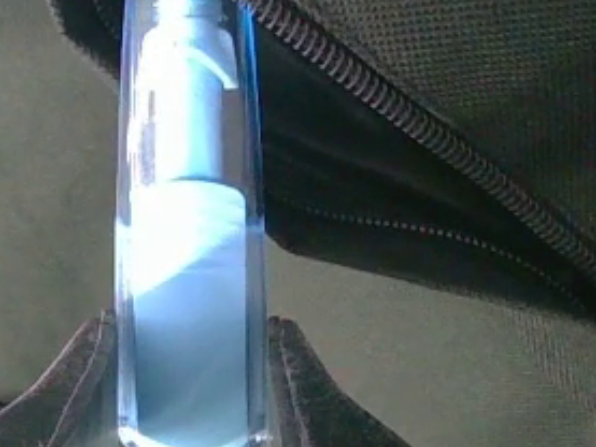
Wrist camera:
**Question:** Camera distance of the spot at pixel (65, 65) in centimetres? Use a full sentence.
**Answer:** The spot at pixel (65, 65) is at a depth of 20.7 centimeters.

**Question:** The spot at pixel (321, 155) from the spot at pixel (293, 355), distance in centimetres? Use a full sentence.
**Answer:** The spot at pixel (321, 155) and the spot at pixel (293, 355) are 5.7 centimeters apart.

**Question:** is the spot at pixel (293, 355) more distant from the lens than the spot at pixel (321, 155)
**Answer:** no

**Question:** Compute the depth of the spot at pixel (173, 405) in camera coordinates. Measure in centimetres. Use a full sentence.
**Answer:** The range from the camera to the spot at pixel (173, 405) is 13.9 centimeters.

**Question:** What's the as-the-crow-flies distance from the spot at pixel (364, 445) to the spot at pixel (173, 405) in centimetres? Use a full sentence.
**Answer:** Taking depth into account, the spot at pixel (364, 445) and the spot at pixel (173, 405) are 6.0 centimeters apart.

